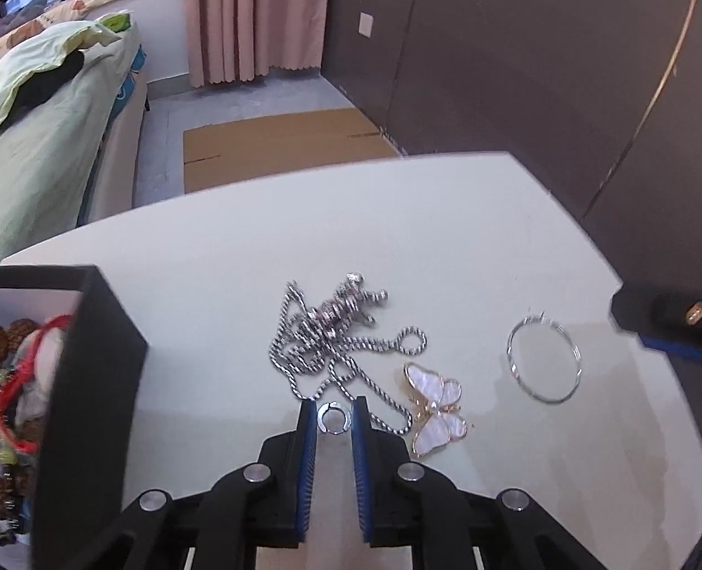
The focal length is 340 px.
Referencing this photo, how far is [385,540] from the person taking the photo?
57 millimetres

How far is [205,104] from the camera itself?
1233 millimetres

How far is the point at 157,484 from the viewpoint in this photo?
10.6cm

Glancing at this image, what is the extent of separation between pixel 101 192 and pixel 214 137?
0.690m

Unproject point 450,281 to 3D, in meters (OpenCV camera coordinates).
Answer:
(0.057, -0.003, 0.190)

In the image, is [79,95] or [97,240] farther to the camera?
[79,95]

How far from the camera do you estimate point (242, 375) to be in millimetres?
142

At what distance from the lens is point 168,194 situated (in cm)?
86.8

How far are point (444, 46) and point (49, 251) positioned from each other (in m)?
0.965

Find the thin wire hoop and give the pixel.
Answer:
(545, 358)

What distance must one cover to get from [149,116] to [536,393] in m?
1.594

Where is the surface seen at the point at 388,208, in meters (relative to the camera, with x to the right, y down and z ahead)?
(0.025, -0.050, 0.219)

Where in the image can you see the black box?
(94, 383)

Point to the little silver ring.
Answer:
(334,418)

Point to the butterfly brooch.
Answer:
(435, 408)

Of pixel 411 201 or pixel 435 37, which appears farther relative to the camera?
pixel 435 37

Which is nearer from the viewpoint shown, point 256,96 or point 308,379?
point 308,379

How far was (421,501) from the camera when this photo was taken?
2.42 inches

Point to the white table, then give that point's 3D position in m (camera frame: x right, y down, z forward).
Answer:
(223, 249), at (-0.071, -0.021, 0.183)

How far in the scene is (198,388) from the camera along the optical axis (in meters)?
0.135

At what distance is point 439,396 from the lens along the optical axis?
14.6cm

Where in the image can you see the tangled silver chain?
(334,339)

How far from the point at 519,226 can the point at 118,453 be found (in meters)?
0.275
